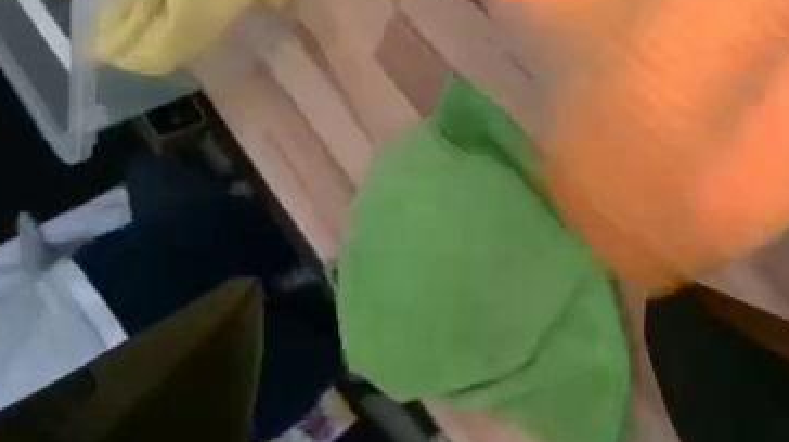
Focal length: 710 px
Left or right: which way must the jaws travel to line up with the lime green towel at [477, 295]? right
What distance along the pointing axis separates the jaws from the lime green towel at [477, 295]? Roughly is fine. 0.25 meters
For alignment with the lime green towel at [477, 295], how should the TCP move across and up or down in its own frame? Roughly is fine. right by 0.03 meters / down by 0.14 meters
